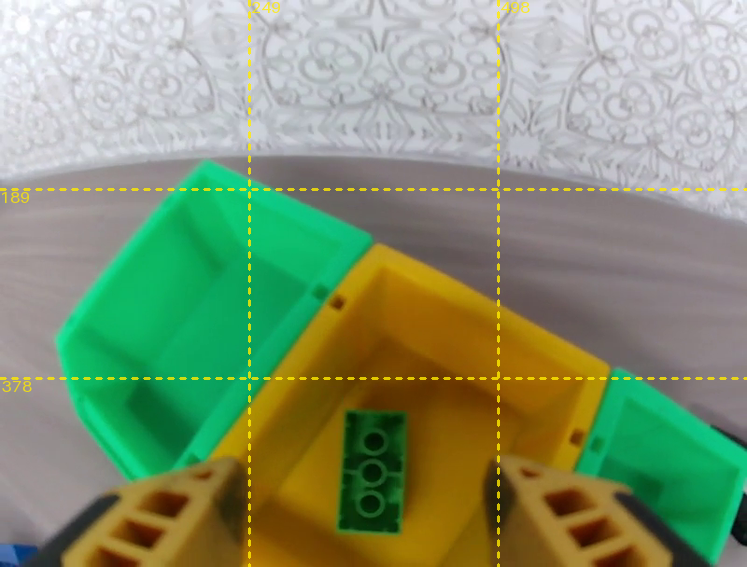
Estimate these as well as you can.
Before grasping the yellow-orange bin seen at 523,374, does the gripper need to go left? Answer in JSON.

{"answer": false}

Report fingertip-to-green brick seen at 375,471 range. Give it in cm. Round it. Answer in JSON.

{"answer_cm": 9}

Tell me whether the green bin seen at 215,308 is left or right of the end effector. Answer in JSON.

{"answer": "left"}

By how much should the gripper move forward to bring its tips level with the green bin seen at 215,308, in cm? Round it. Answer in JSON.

{"answer_cm": 16}

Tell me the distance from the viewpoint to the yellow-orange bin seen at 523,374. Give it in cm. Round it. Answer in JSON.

{"answer_cm": 17}

